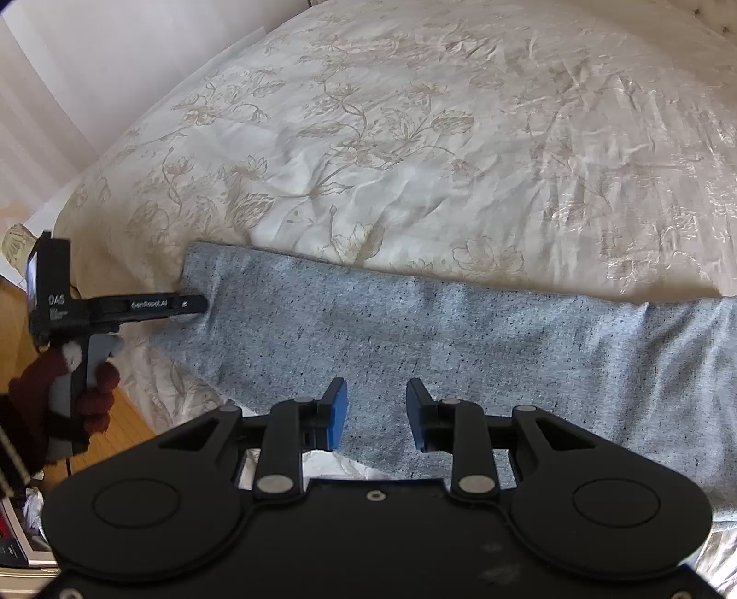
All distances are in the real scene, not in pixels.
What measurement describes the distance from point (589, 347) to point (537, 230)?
0.401 feet

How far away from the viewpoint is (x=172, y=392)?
0.30m

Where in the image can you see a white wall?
(92, 68)

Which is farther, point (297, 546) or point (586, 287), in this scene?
point (586, 287)

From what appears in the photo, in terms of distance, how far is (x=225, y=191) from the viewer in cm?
37.2

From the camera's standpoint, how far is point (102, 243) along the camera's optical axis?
0.37 meters

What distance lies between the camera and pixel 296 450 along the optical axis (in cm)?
6.9

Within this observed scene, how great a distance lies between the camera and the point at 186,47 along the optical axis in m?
1.00

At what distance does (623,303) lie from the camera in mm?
240

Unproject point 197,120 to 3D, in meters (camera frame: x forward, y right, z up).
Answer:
(0.446, -0.289, 0.311)

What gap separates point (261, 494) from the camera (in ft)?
0.18

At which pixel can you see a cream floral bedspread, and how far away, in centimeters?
(414, 138), 36.4 centimeters

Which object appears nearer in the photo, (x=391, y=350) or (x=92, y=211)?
(x=391, y=350)

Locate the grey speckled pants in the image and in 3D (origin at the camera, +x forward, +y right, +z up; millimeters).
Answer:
[437,341], at (265, 51, -25)

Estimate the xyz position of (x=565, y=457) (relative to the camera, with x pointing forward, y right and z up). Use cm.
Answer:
(6.0, 4.2, -3.2)

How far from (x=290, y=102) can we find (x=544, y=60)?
427 mm

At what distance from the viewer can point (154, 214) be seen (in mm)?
369

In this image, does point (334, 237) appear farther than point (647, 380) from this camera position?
Yes

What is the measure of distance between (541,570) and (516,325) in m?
0.24

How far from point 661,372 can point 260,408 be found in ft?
1.11
